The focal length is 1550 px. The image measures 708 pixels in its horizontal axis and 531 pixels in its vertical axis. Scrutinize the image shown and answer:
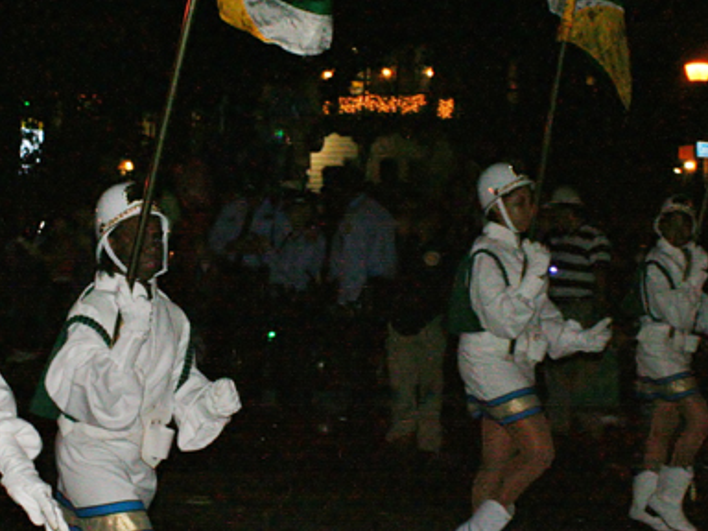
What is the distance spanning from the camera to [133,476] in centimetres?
528

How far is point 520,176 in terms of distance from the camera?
26.2 feet

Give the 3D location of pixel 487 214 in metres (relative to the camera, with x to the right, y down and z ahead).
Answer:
(0.69, -0.26, 8.05)

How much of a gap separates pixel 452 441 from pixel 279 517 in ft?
11.3

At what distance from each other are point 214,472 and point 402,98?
15698 mm

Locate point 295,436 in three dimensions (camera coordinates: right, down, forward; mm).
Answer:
(-473, 1385, 12617)

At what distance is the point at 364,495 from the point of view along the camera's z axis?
10.2 meters

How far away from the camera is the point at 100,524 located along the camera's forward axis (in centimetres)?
514

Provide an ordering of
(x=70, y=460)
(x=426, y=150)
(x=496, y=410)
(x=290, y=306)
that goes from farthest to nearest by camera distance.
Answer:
(x=426, y=150)
(x=290, y=306)
(x=496, y=410)
(x=70, y=460)

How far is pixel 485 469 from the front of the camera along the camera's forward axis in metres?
7.81

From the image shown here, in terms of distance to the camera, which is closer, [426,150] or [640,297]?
[640,297]

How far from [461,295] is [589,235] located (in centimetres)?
476

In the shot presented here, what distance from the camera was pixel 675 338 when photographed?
9.20 m

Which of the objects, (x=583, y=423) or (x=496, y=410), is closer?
(x=496, y=410)

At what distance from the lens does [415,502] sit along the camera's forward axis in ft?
32.7

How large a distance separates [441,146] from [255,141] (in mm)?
2122

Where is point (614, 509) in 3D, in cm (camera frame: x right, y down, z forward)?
(162, 152, 984)

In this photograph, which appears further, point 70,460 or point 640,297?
point 640,297

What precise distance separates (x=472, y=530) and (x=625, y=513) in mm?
2301

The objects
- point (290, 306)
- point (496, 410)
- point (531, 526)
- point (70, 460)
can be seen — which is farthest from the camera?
point (290, 306)

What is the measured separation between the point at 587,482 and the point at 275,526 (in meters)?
2.68

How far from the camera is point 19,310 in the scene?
50.7 ft

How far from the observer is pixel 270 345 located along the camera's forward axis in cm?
1412
